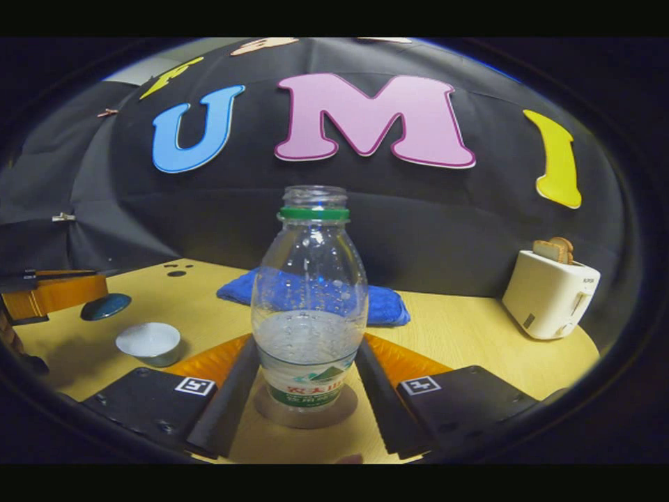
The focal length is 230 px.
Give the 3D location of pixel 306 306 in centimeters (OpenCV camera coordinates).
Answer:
(-1.3, 3.0, 10.7)

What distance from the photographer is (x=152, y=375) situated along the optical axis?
0.058 metres

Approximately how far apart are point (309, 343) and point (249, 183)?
586mm

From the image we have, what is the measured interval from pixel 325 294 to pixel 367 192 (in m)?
0.480

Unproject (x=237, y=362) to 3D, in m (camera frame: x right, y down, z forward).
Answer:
(-0.048, 0.065, 0.097)

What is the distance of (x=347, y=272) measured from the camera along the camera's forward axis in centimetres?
11.5

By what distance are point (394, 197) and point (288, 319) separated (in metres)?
0.498

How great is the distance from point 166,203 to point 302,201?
2.281ft

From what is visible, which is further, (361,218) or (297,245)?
(361,218)

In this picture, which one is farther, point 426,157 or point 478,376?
point 426,157

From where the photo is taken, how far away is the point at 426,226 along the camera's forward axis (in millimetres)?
541

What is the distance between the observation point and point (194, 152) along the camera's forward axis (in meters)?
0.550

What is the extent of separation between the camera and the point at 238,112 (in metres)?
0.512

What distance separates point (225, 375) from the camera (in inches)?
3.24

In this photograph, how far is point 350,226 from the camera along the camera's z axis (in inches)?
22.40

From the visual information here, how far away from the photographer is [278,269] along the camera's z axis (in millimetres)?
110

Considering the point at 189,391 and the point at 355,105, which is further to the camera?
the point at 355,105
